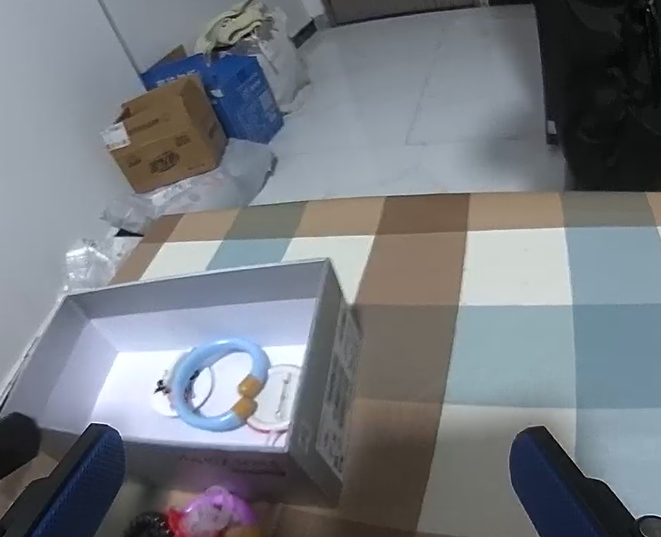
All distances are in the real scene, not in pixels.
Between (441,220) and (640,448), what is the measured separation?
0.629ft

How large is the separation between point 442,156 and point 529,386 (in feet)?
3.257

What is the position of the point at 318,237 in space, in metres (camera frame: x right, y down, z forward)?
(-0.009, -0.022, 0.329)

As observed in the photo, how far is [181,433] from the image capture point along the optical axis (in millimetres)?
236

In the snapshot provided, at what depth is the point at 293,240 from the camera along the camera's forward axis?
1.098ft

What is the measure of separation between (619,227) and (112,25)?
139.5 centimetres

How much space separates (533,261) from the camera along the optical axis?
0.825 ft

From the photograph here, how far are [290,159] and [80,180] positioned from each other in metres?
0.596

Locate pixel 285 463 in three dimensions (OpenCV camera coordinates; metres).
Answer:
(-0.016, 0.068, 0.152)

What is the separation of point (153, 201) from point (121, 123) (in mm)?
223

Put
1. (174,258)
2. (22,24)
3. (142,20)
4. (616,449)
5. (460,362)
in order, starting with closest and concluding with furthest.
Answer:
1. (616,449)
2. (460,362)
3. (174,258)
4. (22,24)
5. (142,20)

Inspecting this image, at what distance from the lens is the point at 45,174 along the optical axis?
97.9 centimetres

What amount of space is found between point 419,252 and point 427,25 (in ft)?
6.670

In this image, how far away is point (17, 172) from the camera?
0.904 meters

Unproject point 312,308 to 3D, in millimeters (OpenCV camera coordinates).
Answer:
(-9, 21, 235)

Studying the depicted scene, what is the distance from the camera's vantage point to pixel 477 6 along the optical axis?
2020 millimetres

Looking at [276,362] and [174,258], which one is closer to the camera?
[276,362]

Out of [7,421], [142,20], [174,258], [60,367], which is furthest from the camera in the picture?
[142,20]

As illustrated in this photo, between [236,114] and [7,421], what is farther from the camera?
[236,114]

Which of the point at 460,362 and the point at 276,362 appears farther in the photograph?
the point at 276,362

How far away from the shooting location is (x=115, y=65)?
45.48 inches

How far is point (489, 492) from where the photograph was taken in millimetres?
168

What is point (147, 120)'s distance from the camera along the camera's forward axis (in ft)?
3.433
